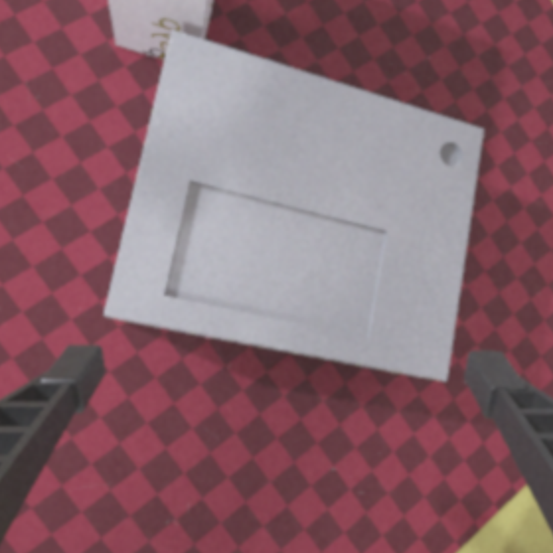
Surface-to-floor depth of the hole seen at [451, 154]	0.4cm
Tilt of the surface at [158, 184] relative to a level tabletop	0 deg
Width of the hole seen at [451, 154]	1.1cm
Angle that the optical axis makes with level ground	77 deg
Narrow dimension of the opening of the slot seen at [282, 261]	4.6cm
